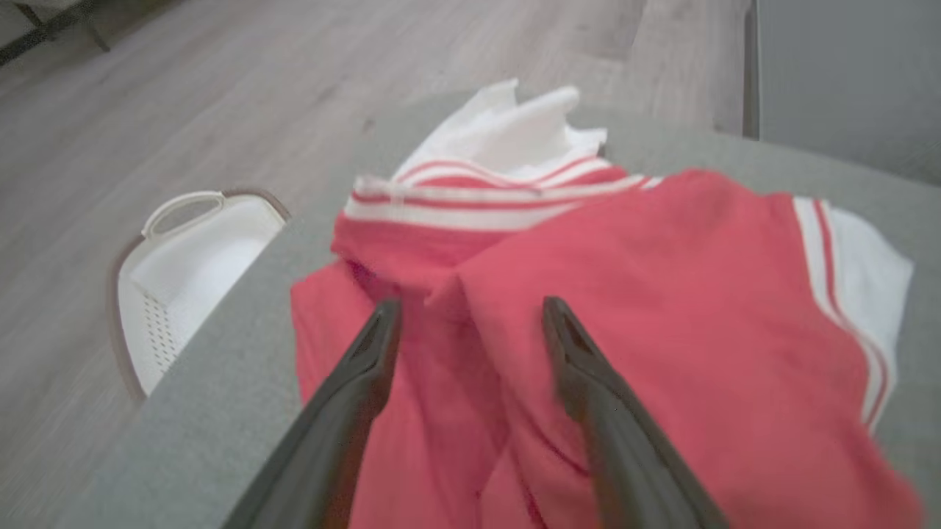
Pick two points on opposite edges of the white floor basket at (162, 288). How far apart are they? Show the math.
True span ≈ 25.3 cm
Edge pixels: (115, 349), (241, 190)
Apparent span = √((241 − 115)² + (349 − 190)²) = 203 px
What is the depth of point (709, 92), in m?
0.864
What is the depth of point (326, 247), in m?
0.204
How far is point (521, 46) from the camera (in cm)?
98.5
